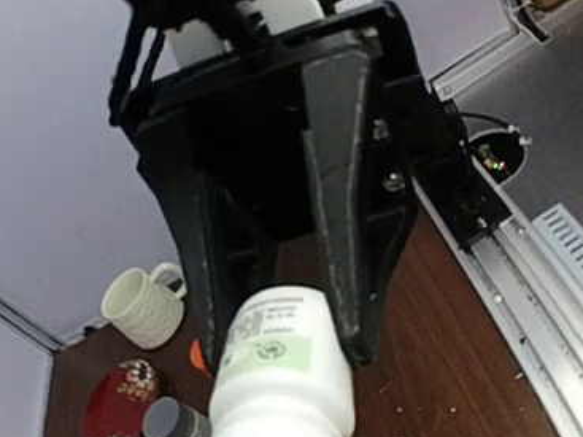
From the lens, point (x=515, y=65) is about seventy-one centimetres away.
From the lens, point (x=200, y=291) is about thirteen centimetres away.
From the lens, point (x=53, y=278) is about eighty-nine centimetres away.
